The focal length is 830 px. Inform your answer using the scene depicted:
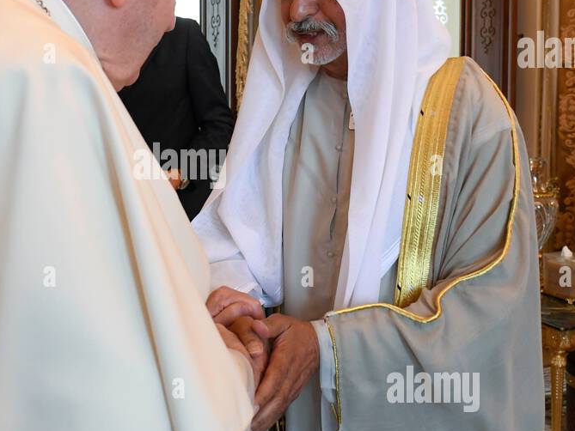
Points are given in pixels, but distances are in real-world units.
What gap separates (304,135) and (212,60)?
1.77 meters

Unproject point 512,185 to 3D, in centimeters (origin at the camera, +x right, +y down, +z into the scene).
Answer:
(46, -6, 179)

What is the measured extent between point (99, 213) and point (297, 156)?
1.19 metres

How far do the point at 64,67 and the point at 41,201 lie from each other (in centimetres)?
17

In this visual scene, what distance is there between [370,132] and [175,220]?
32.2 inches

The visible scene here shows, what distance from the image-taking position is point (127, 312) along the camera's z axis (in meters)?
0.93

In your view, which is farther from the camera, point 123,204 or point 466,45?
point 466,45

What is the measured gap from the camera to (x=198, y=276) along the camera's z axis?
1229mm

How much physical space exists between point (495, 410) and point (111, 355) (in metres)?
1.06

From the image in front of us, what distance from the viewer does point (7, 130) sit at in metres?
0.89

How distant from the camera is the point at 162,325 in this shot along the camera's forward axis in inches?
36.3

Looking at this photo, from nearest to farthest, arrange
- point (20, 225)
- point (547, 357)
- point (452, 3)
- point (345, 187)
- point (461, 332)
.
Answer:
point (20, 225)
point (461, 332)
point (345, 187)
point (547, 357)
point (452, 3)

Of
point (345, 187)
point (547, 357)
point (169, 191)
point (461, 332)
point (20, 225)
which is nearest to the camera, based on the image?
point (20, 225)

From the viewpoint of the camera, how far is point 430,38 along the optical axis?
1.99 m

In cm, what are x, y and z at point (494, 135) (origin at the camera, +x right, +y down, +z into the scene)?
(43, -17, 183)

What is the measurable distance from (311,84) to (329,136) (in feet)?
0.56

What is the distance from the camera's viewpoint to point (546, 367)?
17.7 feet

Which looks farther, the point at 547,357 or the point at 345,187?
the point at 547,357

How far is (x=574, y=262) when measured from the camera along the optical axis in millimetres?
4641

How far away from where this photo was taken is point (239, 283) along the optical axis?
77.9 inches

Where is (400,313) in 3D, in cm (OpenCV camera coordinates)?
(22, 19, 168)

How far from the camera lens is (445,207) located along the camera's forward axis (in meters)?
1.85

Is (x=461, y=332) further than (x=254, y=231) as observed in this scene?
No
